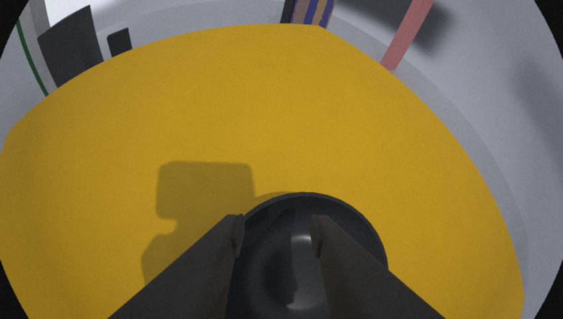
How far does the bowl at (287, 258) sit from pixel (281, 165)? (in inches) approximately 3.0 inches
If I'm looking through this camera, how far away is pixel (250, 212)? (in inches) approximately 4.0 inches
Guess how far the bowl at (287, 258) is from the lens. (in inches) approximately 4.4 inches
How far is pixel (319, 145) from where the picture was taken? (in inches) approximately 7.0 inches
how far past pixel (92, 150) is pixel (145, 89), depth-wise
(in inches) approximately 2.3 inches
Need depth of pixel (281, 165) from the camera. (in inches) approximately 6.1 inches
